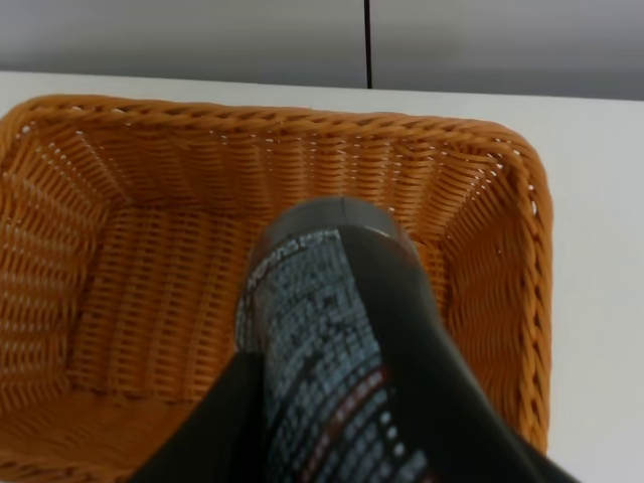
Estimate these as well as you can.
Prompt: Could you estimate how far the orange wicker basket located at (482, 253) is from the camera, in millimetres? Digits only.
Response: 327

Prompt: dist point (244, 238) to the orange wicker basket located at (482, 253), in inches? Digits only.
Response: 5.7

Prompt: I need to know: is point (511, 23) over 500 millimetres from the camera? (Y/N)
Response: N

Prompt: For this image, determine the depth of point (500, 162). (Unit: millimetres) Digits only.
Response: 307

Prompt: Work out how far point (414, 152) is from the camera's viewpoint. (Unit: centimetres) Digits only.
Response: 31.8

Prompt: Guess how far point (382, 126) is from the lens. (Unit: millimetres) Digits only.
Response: 311

